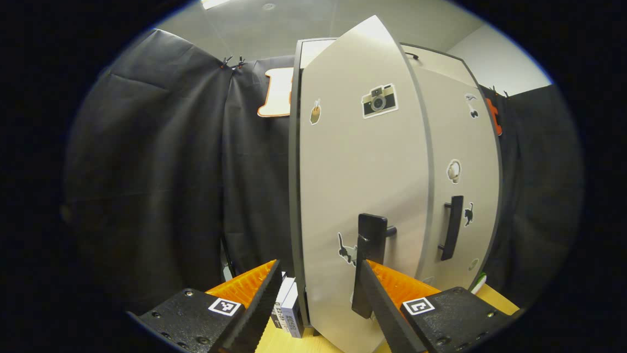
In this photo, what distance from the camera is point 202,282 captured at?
1.463ft

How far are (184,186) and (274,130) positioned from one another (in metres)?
0.439

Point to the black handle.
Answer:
(370, 244)

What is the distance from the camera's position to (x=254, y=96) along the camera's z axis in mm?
713

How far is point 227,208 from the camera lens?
0.673m

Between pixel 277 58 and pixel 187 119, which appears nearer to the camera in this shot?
pixel 187 119

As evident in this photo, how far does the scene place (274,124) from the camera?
27.89 inches

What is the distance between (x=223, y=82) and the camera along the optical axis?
2.192 feet

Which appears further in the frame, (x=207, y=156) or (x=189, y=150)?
(x=207, y=156)

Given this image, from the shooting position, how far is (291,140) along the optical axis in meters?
0.343

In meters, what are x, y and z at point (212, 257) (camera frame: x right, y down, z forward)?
(-0.410, 0.354, 0.542)

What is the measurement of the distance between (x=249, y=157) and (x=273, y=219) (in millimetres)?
317

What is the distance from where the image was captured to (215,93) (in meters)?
0.627

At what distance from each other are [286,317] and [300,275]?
8.88 inches

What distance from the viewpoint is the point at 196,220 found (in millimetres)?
511

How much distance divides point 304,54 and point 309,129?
282mm

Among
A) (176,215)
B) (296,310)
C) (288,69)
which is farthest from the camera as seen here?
(288,69)

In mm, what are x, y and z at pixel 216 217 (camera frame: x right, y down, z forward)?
(-397, 184, 620)
